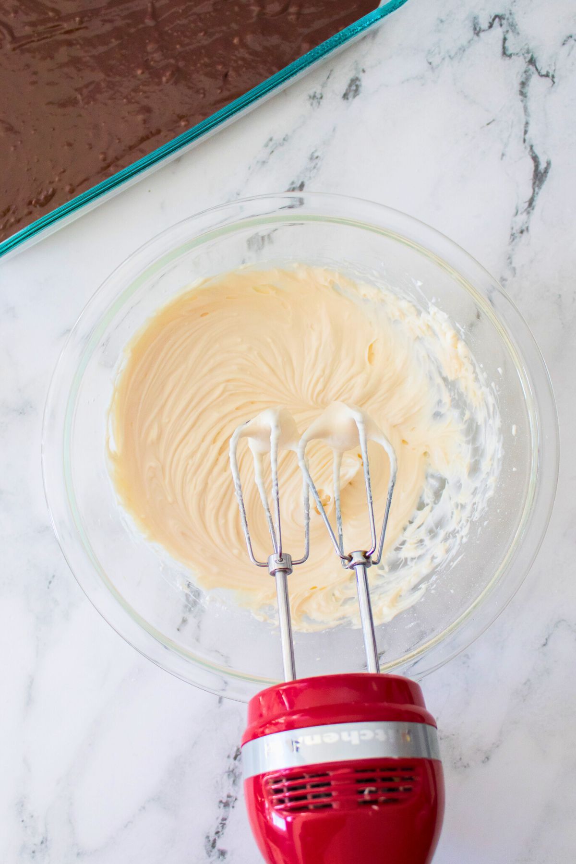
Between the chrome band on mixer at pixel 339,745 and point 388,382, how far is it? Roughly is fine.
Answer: approx. 21 cm
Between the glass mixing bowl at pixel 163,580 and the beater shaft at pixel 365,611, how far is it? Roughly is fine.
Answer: approx. 14 cm
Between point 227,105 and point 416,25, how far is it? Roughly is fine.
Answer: approx. 11 cm
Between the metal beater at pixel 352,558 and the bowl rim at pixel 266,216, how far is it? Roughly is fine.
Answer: approx. 18 cm
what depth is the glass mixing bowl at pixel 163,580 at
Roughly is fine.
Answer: approx. 52 cm
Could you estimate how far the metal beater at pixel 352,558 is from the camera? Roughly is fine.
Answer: approx. 43 cm
